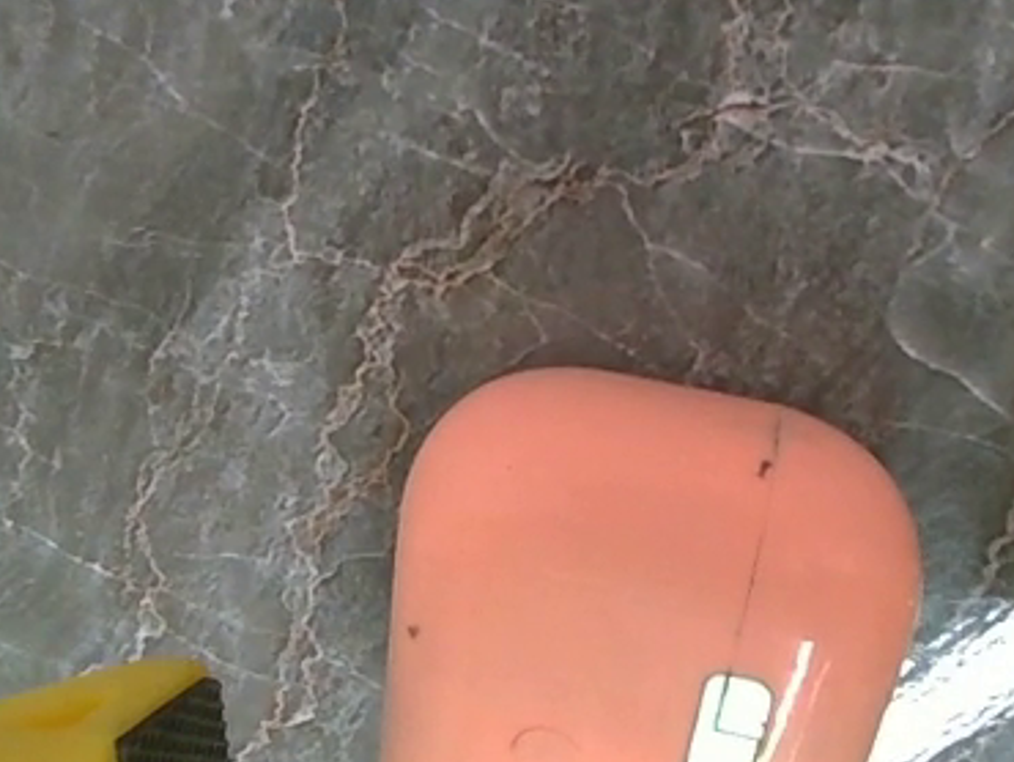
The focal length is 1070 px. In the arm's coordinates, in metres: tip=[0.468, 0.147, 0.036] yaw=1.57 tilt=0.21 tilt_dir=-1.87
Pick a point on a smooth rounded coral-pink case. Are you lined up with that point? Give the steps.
Smooth rounded coral-pink case: at (656, 587)
Spot straight below the gripper: (626, 709)
Offset right in the picture: about 0.003 m
Offset up in the picture: about 0.014 m
Picture right, in the arm's axes = (cos(yaw), sin(yaw)) = (cos(1.57), sin(1.57)) = (0.001, 1.000)
Picture up, in the arm's axes = (-sin(yaw), cos(yaw)) = (-1.000, 0.001)
Move = offset right * picture right + offset up * picture up = 0.003 * (0.001, 1.000) + 0.014 * (-1.000, 0.001) = (-0.014, 0.003) m
New position = tip + move = (0.468, 0.147) + (-0.014, 0.003) = (0.454, 0.150) m
Distance to move = sqrt((-0.014)^2 + 0.003^2) = 0.014 m
Lined up (within 0.02 m)? 0.014 < 0.02, so yes
